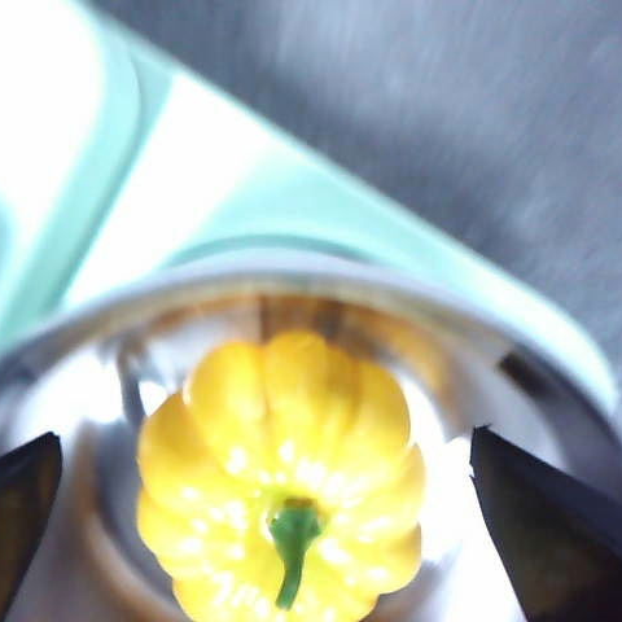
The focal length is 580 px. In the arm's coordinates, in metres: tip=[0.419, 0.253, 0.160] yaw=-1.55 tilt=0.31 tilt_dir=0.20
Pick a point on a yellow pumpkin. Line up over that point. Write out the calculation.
Yellow pumpkin: at (281, 473)
Where the gripper would land: (272, 431)
Gap right in the picture ≈ 0.003 m
Gap up in the picture ≈ -0.010 m
Picture right, in the arm's axes = (cos(yaw), sin(yaw)) = (cos(-1.55), sin(-1.55)) = (0.021, -1.000)
Picture up, in the arm's axes = (-sin(yaw), cos(yaw)) = (1.000, 0.021)
Move = gap right · picture right + gap up · picture up = 0.003 · (0.021, -1.000) + (-0.010) · (1.000, 0.021) = (-0.010, -0.003) m
New position = tip + move = (0.419, 0.253) + (-0.010, -0.003) = (0.409, 0.250) m
Distance to move = √((-0.010)² + (-0.003)²) = 0.010 m
Lined up before the move (within 0.02 m)? 0.010 < 0.02, so yes
